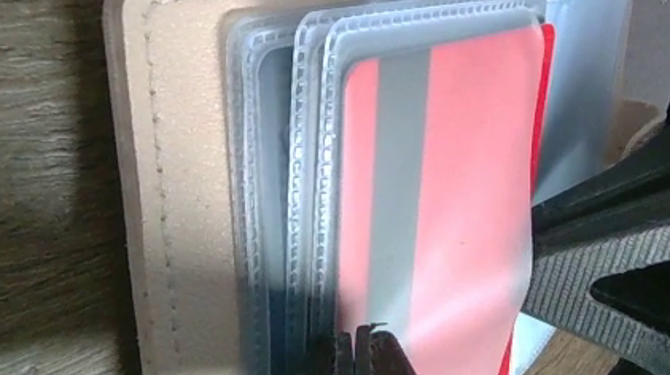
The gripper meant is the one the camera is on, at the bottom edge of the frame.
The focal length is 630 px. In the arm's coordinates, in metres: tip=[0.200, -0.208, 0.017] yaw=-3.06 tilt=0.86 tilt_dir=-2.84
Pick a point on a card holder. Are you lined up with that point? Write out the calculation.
Card holder: at (177, 234)
Where the gripper would land, going straight down: (292, 338)
Offset right in the picture ≈ -0.023 m
Offset up in the picture ≈ 0.029 m
Picture right, in the arm's axes = (cos(yaw), sin(yaw)) = (cos(-3.06), sin(-3.06)) = (-0.997, -0.082)
Picture up, in the arm's axes = (-sin(yaw), cos(yaw)) = (0.082, -0.997)
Move = offset right × picture right + offset up × picture up = -0.023 × (-0.997, -0.082) + 0.029 × (0.082, -0.997) = (0.025, -0.027) m
Target = tip + move = (0.200, -0.208) + (0.025, -0.027) = (0.225, -0.235) m
Distance to move = √(0.025² + (-0.027)²) = 0.037 m
Lined up (within 0.02 m)? 0.037 ≥ 0.02, so no
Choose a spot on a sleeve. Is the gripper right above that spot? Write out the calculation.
Sleeve: at (280, 75)
Where the gripper would land, going straight down: (292, 338)
Offset right in the picture ≈ -0.008 m
Offset up in the picture ≈ 0.046 m
Picture right, in the arm's axes = (cos(yaw), sin(yaw)) = (cos(-3.06), sin(-3.06)) = (-0.997, -0.082)
Picture up, in the arm's axes = (-sin(yaw), cos(yaw)) = (0.082, -0.997)
Move = offset right × picture right + offset up × picture up = -0.008 × (-0.997, -0.082) + 0.046 × (0.082, -0.997) = (0.012, -0.045) m
Target = tip + move = (0.200, -0.208) + (0.012, -0.045) = (0.212, -0.253) m
Distance to move = √(0.012² + (-0.045)²) = 0.047 m
Lined up (within 0.02 m)? 0.047 ≥ 0.02, so no
